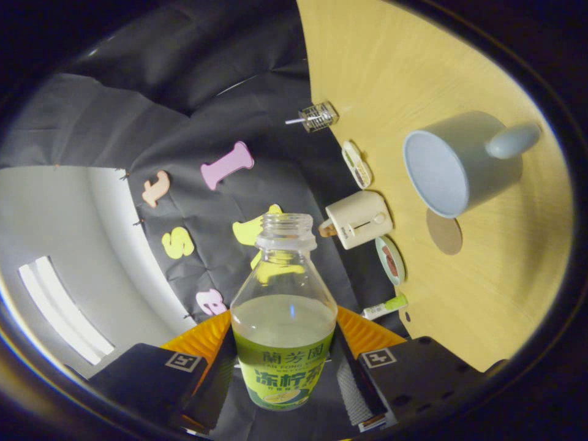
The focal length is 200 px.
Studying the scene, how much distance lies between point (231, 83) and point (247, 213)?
758mm

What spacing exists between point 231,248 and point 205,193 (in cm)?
35.5

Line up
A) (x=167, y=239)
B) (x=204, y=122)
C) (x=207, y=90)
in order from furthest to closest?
(x=167, y=239) → (x=204, y=122) → (x=207, y=90)

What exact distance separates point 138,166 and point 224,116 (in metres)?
0.747

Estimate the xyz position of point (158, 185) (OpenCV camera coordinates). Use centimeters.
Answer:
(-82.5, -25.1, 98.9)

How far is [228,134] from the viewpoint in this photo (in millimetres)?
825

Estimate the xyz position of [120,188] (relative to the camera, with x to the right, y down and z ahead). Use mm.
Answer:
(-1372, -304, 1092)

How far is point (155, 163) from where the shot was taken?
0.943m

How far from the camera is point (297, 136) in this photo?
0.765 meters

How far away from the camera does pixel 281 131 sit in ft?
2.541

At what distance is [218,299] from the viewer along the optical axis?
102.6 cm

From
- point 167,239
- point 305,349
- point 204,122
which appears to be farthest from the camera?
point 167,239

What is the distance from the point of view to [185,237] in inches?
39.46

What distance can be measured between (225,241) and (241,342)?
941mm

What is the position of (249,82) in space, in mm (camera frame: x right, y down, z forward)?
(-203, -776, 712)

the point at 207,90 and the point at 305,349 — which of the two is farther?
the point at 207,90

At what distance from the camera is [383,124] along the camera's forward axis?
0.345 metres

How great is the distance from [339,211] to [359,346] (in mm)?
464

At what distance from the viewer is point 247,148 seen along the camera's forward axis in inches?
32.51

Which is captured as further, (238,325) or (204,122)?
(204,122)

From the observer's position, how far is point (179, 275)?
1.035m

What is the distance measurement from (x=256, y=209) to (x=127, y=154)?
3.085 ft
